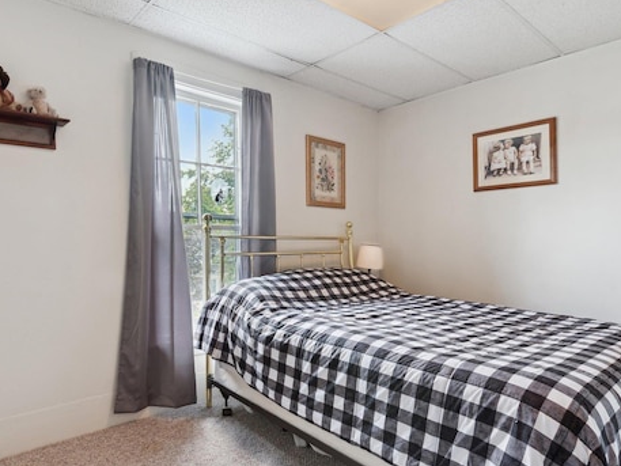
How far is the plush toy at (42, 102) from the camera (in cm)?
214.1
